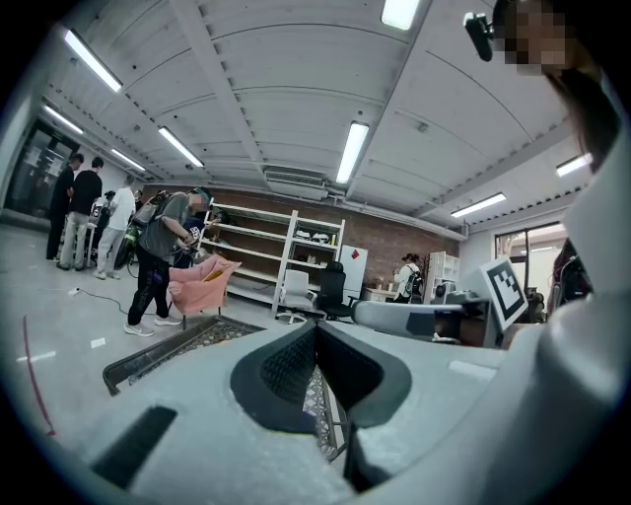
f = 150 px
[request] Is it the point at (438, 152) or the point at (302, 229) that's closer to the camera? Answer in JSON.
[reply] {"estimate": "point at (438, 152)"}
[request] Please determine whether the point at (449, 214) is closer to the camera than the point at (320, 297). Answer in JSON.
[reply] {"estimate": false}
[request] Is it the point at (314, 161) or the point at (210, 166) that's farther from the camera? Answer in JSON.
[reply] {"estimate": "point at (210, 166)"}
[request] Range to the point at (419, 253), in m? Answer in JSON.
[reply] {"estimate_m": 3.62}
[request] I want to know how far the point at (302, 229) is from the point at (314, 161). (in m) Answer in JSON.
[reply] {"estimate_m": 1.52}
